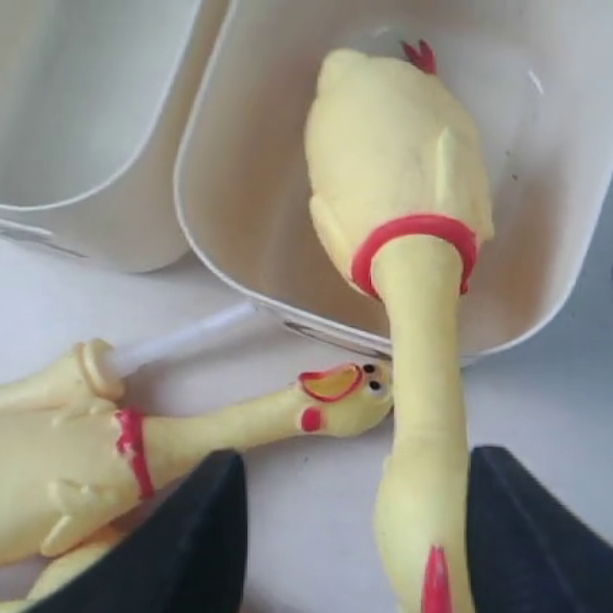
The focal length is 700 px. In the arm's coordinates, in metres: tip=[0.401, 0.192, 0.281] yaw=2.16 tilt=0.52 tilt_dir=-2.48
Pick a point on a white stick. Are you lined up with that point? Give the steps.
White stick: at (127, 359)
Going straight down, the gripper lands at: (367, 446)
Gap right in the image ≈ -0.142 m
Gap up in the image ≈ 0.050 m
Image right, in the arm's axes = (cos(yaw), sin(yaw)) = (cos(2.16), sin(2.16)) = (-0.556, 0.831)
Image up, in the arm's axes = (-sin(yaw), cos(yaw)) = (-0.831, -0.556)
Move = gap right × image right + gap up × image up = -0.142 × (-0.556, 0.831) + 0.050 × (-0.831, -0.556) = (0.037, -0.146) m
New position = tip + move = (0.401, 0.192) + (0.037, -0.146) = (0.438, 0.046) m
Length of the move = √(0.037² + (-0.146)²) = 0.151 m
Lined up (within 0.02 m)? 0.151 ≥ 0.02, so no
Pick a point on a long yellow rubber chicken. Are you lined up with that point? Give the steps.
Long yellow rubber chicken: at (403, 202)
Going straight down, the gripper lands at: (367, 446)
Gap right in the image ≈ 0.015 m
Gap up in the image ≈ 0.104 m
Image right, in the arm's axes = (cos(yaw), sin(yaw)) = (cos(2.16), sin(2.16)) = (-0.556, 0.831)
Image up, in the arm's axes = (-sin(yaw), cos(yaw)) = (-0.831, -0.556)
Move = gap right × image right + gap up × image up = 0.015 × (-0.556, 0.831) + 0.104 × (-0.831, -0.556) = (-0.095, -0.045) m
New position = tip + move = (0.401, 0.192) + (-0.095, -0.045) = (0.306, 0.147) m
Length of the move = √((-0.095)² + (-0.045)²) = 0.105 m
Lined up (within 0.02 m)? 0.105 ≥ 0.02, so no
